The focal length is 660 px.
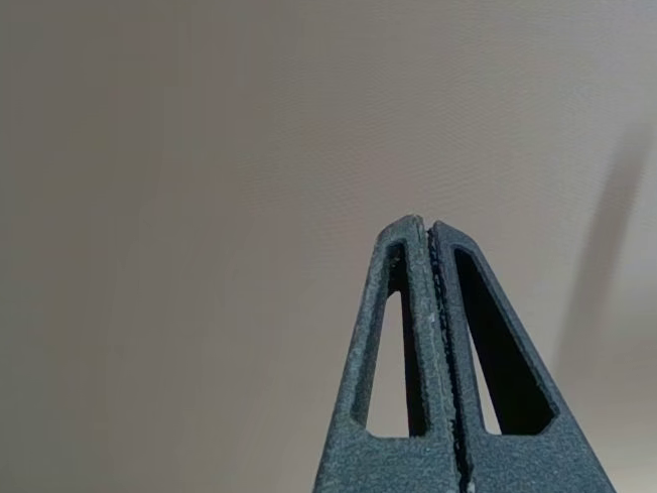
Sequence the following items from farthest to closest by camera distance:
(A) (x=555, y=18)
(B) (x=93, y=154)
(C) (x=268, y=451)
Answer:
1. (C) (x=268, y=451)
2. (B) (x=93, y=154)
3. (A) (x=555, y=18)

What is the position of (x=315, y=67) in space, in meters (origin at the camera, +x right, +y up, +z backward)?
(-0.009, 0.121, -0.447)

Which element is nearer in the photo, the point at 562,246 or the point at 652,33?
the point at 652,33

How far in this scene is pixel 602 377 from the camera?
640 mm

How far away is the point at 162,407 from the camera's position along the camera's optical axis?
0.691m

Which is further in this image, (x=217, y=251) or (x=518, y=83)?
(x=217, y=251)

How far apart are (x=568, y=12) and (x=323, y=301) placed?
30.6 centimetres

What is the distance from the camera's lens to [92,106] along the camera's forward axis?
473 millimetres

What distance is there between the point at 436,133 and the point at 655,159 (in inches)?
6.63

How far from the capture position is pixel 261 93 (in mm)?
462

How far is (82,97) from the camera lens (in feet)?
1.540

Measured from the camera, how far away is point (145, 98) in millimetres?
468

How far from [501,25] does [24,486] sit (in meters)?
0.748

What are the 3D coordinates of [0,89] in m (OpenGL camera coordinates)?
(-0.228, 0.109, -0.469)

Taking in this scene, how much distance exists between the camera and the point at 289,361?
638 millimetres

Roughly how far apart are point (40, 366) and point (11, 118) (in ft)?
0.910

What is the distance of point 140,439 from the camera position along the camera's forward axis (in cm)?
72.7

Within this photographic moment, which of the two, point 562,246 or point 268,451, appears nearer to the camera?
point 562,246

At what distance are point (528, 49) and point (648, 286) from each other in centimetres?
25.8

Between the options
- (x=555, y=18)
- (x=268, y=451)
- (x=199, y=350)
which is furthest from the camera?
(x=268, y=451)

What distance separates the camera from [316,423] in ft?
2.282

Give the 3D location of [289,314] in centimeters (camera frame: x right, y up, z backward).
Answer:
(-3.6, -6.1, -59.6)

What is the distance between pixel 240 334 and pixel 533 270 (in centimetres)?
27.2
